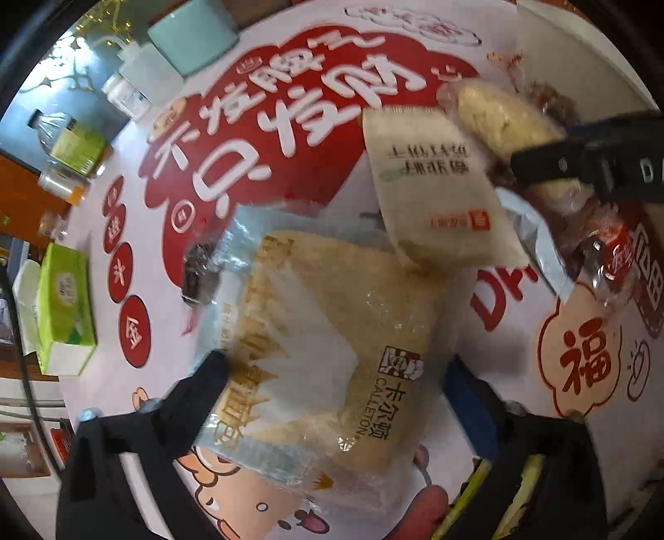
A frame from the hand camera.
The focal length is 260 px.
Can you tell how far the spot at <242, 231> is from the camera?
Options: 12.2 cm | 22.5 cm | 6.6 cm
12.2 cm
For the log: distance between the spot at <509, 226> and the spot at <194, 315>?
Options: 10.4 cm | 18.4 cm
18.4 cm
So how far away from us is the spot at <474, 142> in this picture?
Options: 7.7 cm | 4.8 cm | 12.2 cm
12.2 cm
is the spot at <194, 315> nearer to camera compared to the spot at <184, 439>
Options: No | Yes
No
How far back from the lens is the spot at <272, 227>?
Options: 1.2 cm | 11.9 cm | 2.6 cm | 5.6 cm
11.9 cm
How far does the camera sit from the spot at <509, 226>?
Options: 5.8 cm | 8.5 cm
8.5 cm
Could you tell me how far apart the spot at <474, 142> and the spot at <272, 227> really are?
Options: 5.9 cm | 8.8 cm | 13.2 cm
13.2 cm
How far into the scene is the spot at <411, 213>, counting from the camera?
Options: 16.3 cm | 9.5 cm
9.5 cm
